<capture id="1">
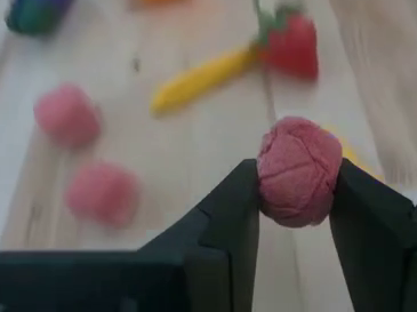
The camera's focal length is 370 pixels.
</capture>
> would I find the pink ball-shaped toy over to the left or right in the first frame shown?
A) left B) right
B)
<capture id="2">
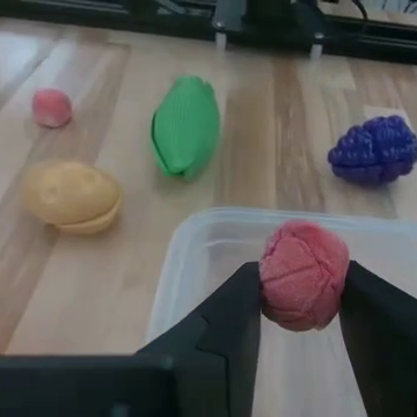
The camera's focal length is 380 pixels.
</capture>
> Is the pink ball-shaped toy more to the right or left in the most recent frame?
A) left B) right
B)
